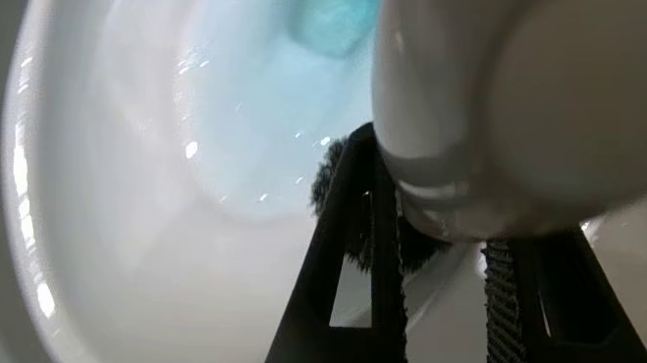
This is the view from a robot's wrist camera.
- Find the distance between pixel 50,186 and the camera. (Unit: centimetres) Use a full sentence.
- Pixel 50,186 has a depth from the camera of 38.2 cm.
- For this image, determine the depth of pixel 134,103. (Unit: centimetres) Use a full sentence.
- The distance from the camera to pixel 134,103 is 42.6 cm.
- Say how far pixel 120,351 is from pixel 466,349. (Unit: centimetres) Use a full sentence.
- A string stretched from pixel 120,351 to pixel 466,349 would measure 20.9 cm.
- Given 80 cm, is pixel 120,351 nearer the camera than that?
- yes
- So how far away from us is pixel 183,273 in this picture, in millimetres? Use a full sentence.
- In camera coordinates, pixel 183,273 has a depth of 414 mm.
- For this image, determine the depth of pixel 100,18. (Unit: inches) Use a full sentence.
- The distance from the camera to pixel 100,18 is 15.8 in.
